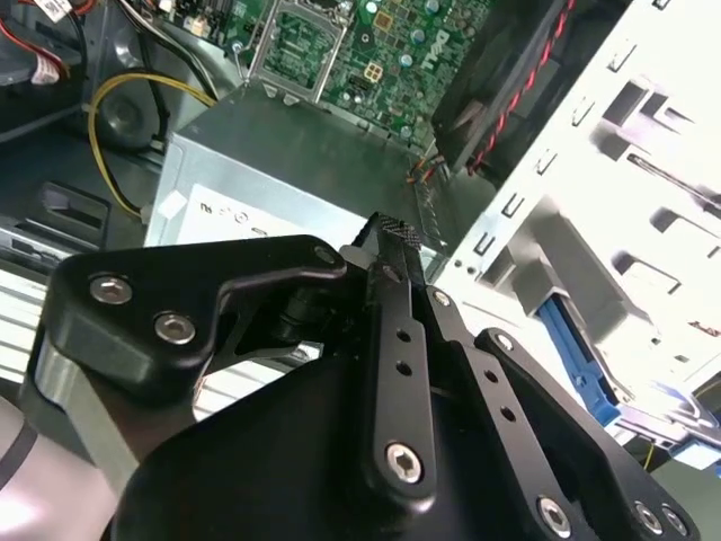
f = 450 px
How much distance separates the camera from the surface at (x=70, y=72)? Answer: 29.3 cm
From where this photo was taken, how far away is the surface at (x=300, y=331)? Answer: 11.1 cm
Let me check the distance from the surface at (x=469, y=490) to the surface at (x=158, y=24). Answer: 34.4 cm
